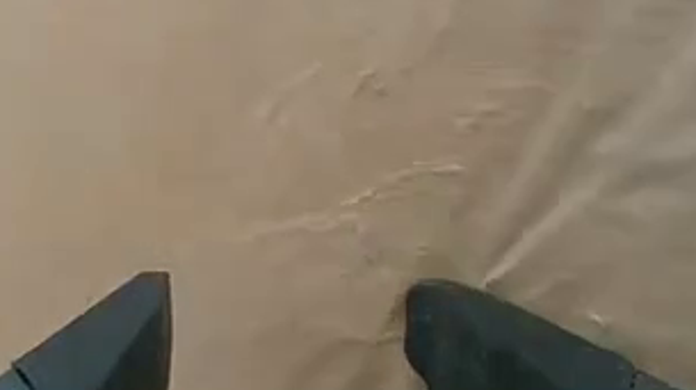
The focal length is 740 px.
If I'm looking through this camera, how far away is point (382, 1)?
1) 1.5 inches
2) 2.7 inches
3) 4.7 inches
3

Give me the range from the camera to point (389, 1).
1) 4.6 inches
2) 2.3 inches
1

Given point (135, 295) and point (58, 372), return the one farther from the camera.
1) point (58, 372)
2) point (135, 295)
2

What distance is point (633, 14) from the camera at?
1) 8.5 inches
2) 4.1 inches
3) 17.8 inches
2

